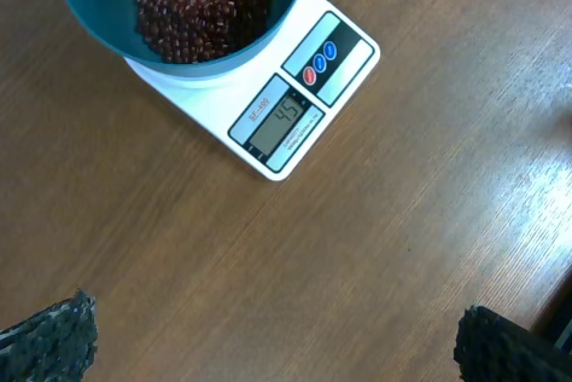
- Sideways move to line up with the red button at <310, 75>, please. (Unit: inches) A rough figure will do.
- Looks like 1 in to the right.
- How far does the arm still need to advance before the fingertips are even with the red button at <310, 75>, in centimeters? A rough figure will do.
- I'd say 27 cm.
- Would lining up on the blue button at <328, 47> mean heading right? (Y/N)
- Y
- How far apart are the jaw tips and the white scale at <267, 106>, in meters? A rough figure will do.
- The white scale at <267, 106> is 0.26 m away.
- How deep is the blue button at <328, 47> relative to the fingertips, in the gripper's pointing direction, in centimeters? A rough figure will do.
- It's 29 cm.
